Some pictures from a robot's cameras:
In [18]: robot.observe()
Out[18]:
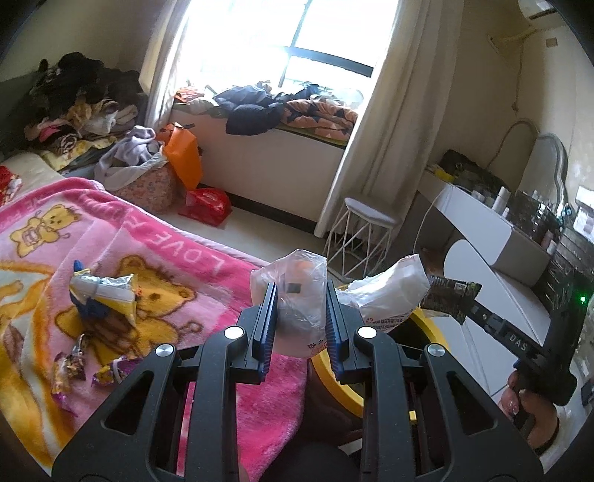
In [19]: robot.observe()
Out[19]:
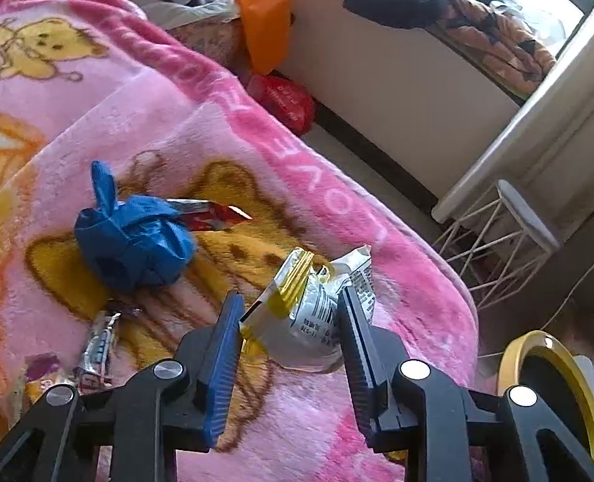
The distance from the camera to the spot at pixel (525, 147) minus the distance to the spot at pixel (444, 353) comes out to 31 in.
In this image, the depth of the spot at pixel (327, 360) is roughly 5 in.
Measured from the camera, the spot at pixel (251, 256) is 11 in away.
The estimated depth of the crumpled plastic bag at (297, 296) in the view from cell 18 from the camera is 4 in.
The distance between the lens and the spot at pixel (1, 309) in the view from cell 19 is 6 in.
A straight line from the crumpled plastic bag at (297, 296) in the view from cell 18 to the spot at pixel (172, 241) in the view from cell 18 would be 15 in long.
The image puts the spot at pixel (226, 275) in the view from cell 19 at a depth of 10 in.
